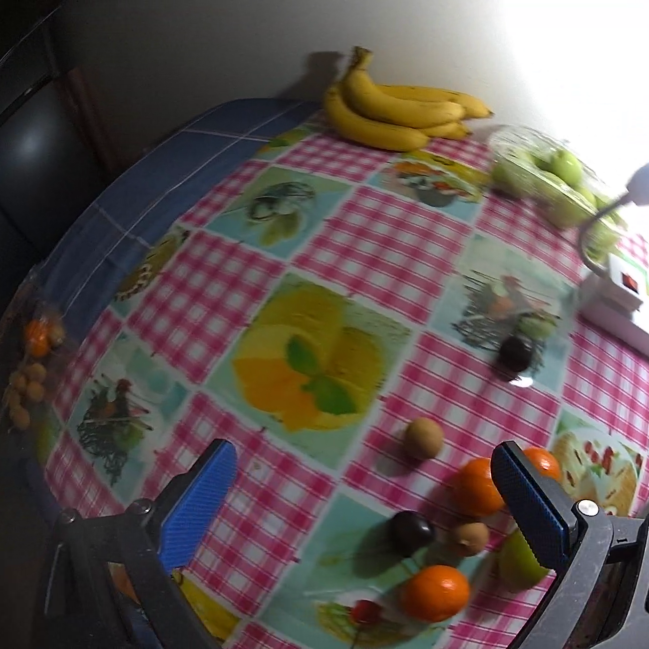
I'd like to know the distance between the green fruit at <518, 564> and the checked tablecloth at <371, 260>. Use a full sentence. As the crow flies, the green fruit at <518, 564> to the checked tablecloth is 24.4 centimeters.
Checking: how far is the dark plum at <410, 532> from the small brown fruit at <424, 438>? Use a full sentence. The estimated distance from the small brown fruit at <424, 438> to the dark plum is 5.5 centimeters.
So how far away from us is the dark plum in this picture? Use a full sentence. In camera coordinates, the dark plum has a depth of 14.7 centimeters.
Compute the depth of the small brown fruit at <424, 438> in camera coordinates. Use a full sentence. The z-distance from the camera to the small brown fruit at <424, 438> is 16.9 centimeters.
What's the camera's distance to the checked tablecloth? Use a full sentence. Along the camera's viewing axis, the checked tablecloth is 24.4 centimeters out.
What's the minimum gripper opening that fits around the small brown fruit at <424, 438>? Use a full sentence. The real width of the small brown fruit at <424, 438> is roughly 2.4 centimeters.
